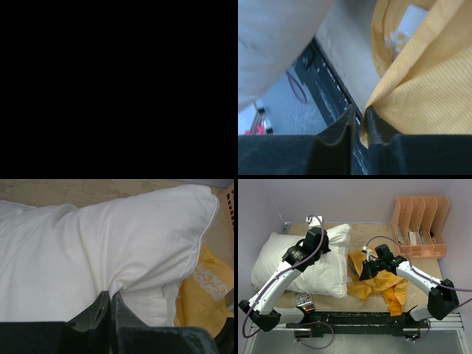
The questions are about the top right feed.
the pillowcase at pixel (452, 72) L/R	Right.
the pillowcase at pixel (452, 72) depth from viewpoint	163 millimetres.
